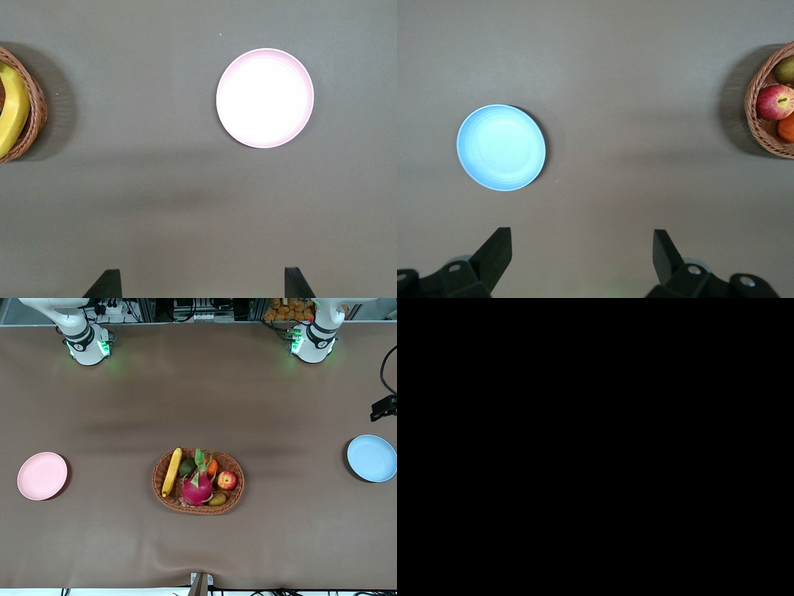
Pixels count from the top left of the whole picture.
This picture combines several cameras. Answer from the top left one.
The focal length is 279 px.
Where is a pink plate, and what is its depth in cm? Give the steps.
Location: (265, 98)
Edge pixels: (229, 133), (300, 62)
Size in pixels = √((300 − 229)² + (133 − 62)²) = 100 px
True size ≈ 19.9 cm
Distance from the camera = focal length × true size ÷ size in pixels = 279 × 19.9 ÷ 100 = 55.5 cm
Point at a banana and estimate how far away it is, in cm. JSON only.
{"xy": [10, 106], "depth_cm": 55.4}
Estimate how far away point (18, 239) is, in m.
0.69
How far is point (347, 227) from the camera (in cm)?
63.8
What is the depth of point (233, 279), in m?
0.68
